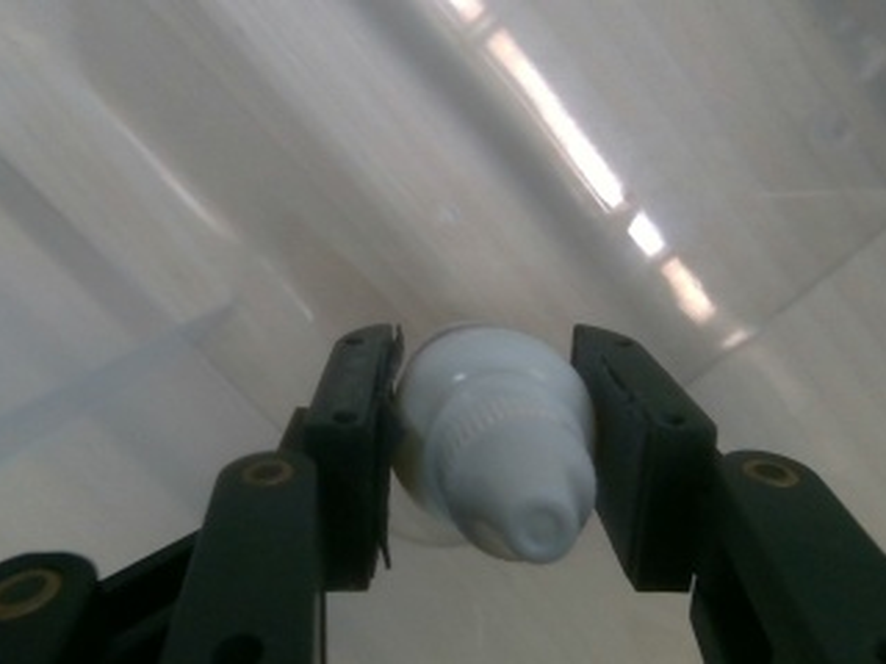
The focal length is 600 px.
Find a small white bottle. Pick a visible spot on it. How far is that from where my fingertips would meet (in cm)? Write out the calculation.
Where the fingertips would meet: pixel (472, 366), depth ~ 11.2 cm
Small white bottle: pixel (494, 463), depth ~ 7.2 cm
Ahead = object depth - fingertip depth = 7.2 - 11.2 = -4.0 cm
Right of the fingertips ~ -0.1 cm
Down from the fingertips ~ 0.9 cm
Distance = sqrt(ahead**2 + right**2 + down**2) = sqrt((-4.0)**2 + (-0.1)**2 + 0.9**2) = 4.1 cm
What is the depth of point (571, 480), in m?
0.071
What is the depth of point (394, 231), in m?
0.146
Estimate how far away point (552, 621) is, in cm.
17.7
